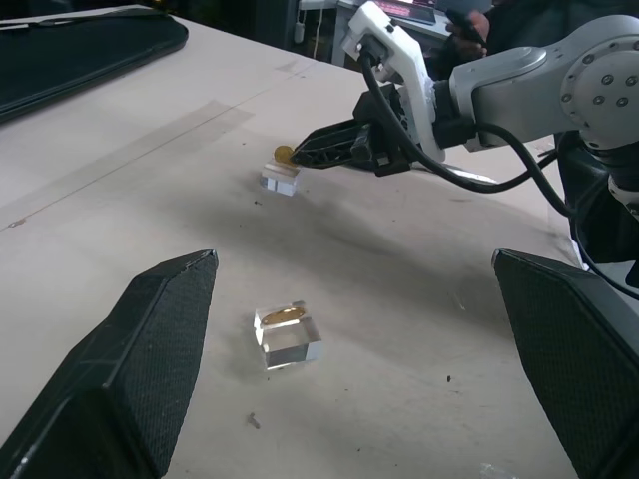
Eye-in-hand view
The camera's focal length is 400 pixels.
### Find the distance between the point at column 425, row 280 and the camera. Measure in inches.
10.5

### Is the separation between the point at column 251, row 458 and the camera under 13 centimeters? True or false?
False.

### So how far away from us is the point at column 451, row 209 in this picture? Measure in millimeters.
343

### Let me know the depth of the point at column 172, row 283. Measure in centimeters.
7.6

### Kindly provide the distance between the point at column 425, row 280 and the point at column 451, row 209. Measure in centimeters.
10.2

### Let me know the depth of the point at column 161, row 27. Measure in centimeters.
54.3

